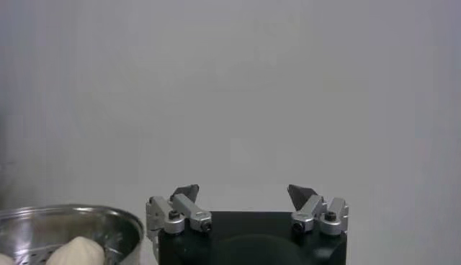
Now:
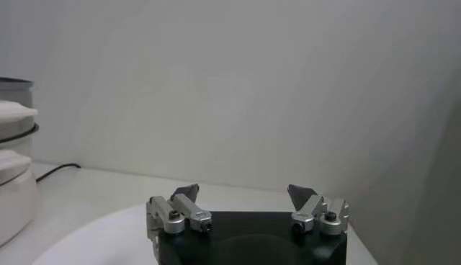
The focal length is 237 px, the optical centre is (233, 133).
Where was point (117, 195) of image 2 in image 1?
out of view
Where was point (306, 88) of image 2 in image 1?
out of view
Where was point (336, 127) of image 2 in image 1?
out of view
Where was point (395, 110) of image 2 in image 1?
out of view
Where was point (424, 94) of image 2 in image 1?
out of view
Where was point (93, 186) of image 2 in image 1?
out of view
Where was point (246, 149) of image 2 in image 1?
out of view
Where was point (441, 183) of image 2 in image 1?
out of view
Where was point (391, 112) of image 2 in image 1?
out of view
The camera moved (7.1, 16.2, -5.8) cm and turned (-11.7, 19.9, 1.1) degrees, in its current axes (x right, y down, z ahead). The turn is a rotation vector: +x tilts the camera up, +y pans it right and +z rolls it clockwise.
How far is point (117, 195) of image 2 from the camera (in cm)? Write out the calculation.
In image 1: out of view, so can't triangulate
Estimated depth ≈ 48.8 cm
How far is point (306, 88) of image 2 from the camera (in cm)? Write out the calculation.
In image 1: out of view, so can't triangulate
Estimated depth ≈ 53.6 cm
